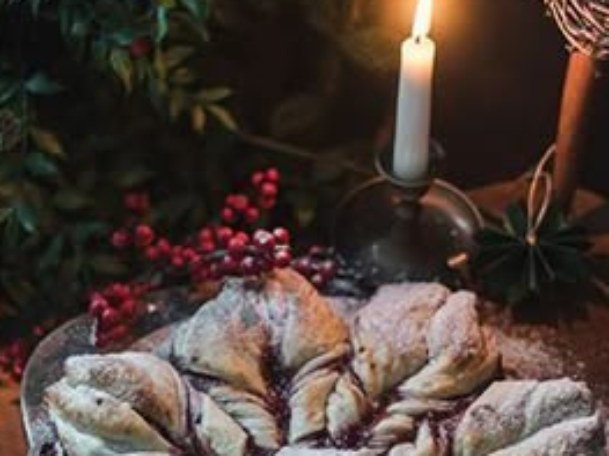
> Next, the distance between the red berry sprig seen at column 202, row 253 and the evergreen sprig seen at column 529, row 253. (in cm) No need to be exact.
18
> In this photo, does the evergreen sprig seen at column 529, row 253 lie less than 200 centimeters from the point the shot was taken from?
yep
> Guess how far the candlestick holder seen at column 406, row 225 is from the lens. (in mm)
1233
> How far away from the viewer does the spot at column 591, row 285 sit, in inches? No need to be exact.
50
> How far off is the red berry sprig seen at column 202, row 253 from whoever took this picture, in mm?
1209
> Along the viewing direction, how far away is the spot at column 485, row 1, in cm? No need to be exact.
140
